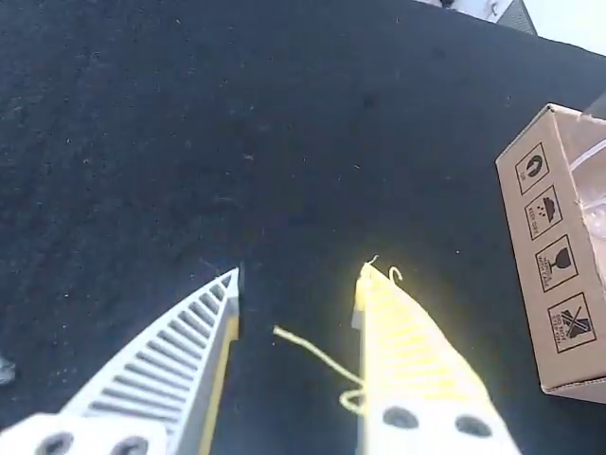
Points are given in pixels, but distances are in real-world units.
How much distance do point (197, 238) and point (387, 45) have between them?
0.219 meters

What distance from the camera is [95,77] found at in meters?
0.249

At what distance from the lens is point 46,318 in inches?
6.85

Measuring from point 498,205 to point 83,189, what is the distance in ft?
0.762

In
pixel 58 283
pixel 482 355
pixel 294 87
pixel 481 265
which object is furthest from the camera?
pixel 294 87

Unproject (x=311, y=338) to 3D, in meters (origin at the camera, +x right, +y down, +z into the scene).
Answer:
(0.009, 0.053, 0.195)

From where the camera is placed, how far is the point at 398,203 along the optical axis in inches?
9.75

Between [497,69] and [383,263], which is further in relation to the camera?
[497,69]

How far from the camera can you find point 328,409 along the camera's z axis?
0.593 feet

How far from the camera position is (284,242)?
0.713 feet

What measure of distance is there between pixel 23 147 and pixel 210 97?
10.3cm

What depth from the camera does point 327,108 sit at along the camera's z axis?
0.277 m

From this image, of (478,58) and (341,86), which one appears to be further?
(478,58)

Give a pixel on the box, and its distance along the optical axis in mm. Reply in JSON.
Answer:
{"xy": [559, 256], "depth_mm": 223}

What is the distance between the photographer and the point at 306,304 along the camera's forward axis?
0.202m

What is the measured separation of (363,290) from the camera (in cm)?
12.4

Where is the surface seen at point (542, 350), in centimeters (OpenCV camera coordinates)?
(12.5, 6.5, 21.7)

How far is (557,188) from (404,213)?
8.1 cm
